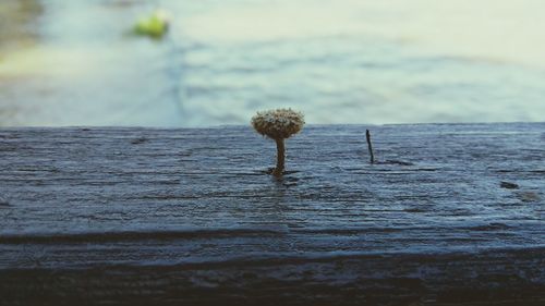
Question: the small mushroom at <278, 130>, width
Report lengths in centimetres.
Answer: Side to side, the width of the small mushroom at <278, 130> is about 1.7 cm.

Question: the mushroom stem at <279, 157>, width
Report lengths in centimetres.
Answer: Side to side, the width of the mushroom stem at <279, 157> is about 0.3 cm.

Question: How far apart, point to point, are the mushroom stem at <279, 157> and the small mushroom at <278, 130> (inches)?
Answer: A straight line from the mushroom stem at <279, 157> to the small mushroom at <278, 130> would be 0.5 in long.

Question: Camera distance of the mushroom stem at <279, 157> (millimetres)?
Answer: The mushroom stem at <279, 157> lies at roughly 370 mm from the camera.

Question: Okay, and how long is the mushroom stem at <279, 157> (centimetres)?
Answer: End to end, the mushroom stem at <279, 157> spans about 1.4 cm.

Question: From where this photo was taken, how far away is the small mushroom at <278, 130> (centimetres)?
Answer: The camera is separated from the small mushroom at <278, 130> by 36.1 cm.

